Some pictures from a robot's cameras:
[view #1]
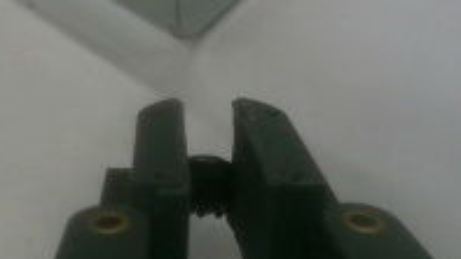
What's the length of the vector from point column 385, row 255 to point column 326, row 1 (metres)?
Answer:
0.124 meters.
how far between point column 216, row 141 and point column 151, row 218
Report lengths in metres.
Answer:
0.072 meters.
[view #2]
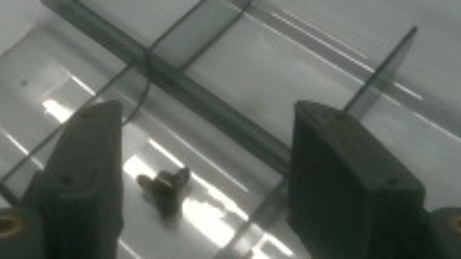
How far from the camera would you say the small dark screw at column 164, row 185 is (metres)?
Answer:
0.157 meters.
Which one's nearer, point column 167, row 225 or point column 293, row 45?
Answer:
Point column 167, row 225.
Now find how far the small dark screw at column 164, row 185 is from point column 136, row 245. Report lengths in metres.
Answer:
0.020 meters.
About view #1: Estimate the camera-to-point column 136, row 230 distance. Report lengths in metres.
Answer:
0.067 meters.
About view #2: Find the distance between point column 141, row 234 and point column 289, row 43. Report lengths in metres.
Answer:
0.089 meters.
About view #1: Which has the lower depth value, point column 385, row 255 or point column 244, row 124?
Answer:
Point column 385, row 255.
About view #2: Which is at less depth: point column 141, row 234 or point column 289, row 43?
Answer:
Point column 141, row 234.
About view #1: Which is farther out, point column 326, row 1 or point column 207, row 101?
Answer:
Point column 326, row 1.
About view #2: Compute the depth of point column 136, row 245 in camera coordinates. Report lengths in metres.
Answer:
0.154 meters.
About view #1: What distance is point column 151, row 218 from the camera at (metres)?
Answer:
0.072 meters.
